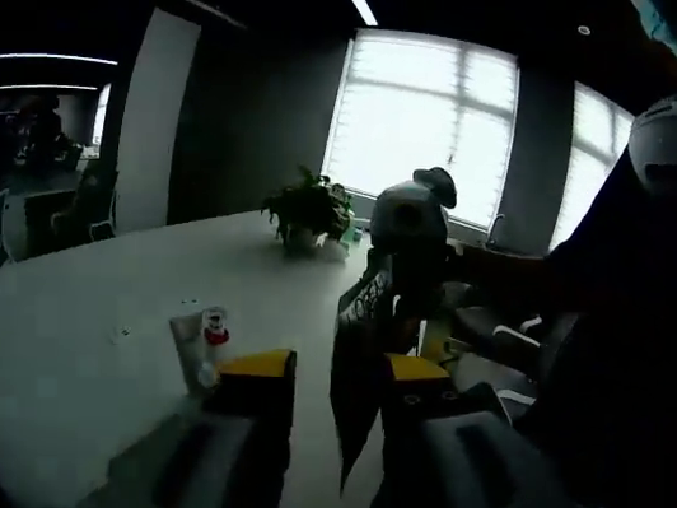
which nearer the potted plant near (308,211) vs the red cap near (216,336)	The red cap.
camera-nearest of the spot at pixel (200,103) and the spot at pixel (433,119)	The spot at pixel (433,119).
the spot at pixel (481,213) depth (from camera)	224 cm.
